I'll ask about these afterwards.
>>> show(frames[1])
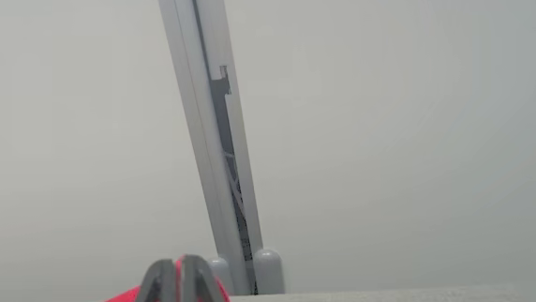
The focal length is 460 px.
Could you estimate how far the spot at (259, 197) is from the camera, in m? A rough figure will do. Somewhere near 0.65 meters.
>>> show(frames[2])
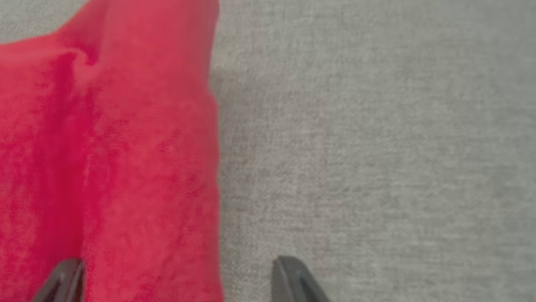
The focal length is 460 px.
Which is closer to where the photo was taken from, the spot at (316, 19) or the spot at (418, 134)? That would be the spot at (418, 134).
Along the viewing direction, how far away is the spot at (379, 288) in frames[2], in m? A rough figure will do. About 0.10 meters.
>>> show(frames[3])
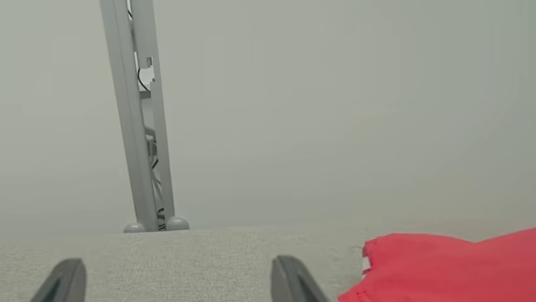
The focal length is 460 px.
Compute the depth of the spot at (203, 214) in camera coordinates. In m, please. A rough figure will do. Close to 0.78 meters.
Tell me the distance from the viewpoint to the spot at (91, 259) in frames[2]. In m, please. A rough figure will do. About 0.09 meters from the camera.
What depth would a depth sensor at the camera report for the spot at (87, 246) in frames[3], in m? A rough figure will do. Estimated at 0.43 meters.
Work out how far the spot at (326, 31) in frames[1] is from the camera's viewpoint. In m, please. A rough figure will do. I'd estimate 0.57 meters.
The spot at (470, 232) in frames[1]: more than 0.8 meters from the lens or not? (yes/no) No.
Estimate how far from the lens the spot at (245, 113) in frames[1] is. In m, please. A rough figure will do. Somewhere near 0.61 meters.
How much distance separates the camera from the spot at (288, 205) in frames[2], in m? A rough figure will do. 0.11 meters.
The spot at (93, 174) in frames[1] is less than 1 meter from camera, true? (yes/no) Yes.
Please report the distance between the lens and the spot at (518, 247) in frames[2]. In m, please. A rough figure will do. Looks like 0.10 meters.
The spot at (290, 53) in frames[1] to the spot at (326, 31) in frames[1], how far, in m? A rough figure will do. roughly 0.05 meters
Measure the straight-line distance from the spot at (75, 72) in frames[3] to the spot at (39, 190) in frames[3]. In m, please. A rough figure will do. Roughly 0.21 meters in a straight line.
